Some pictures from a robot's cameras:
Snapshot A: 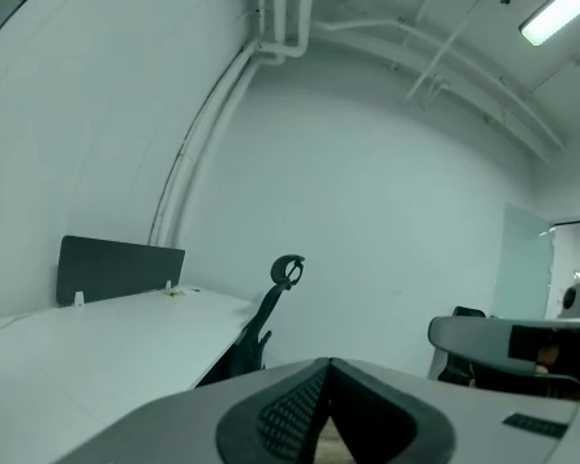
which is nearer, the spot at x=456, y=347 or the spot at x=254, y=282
The spot at x=456, y=347.
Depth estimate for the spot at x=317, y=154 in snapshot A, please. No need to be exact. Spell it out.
One hundred fifty-seven centimetres.
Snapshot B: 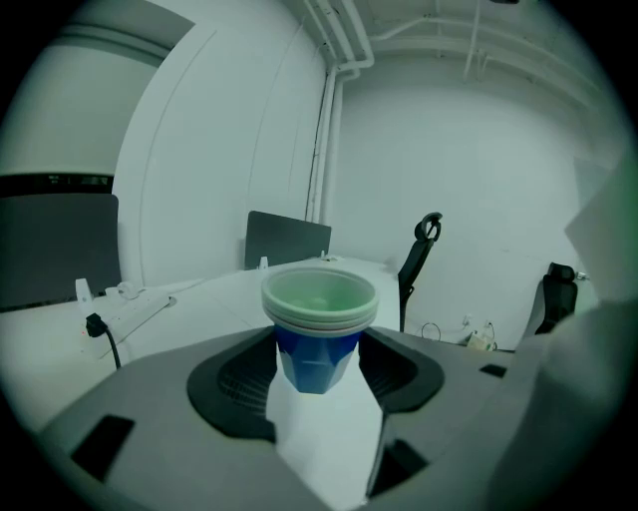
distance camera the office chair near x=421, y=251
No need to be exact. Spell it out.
Sixty-five centimetres.
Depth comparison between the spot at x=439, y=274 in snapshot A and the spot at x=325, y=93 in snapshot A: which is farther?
The spot at x=325, y=93 in snapshot A.
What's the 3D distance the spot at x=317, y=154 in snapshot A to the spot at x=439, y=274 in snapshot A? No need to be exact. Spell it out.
One hundred fifty-one centimetres.
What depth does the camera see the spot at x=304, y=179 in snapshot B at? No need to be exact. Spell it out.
One hundred three centimetres.
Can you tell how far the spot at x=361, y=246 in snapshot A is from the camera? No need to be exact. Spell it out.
One hundred forty-eight centimetres.
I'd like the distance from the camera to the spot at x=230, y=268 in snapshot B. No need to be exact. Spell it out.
Sixty-three centimetres.
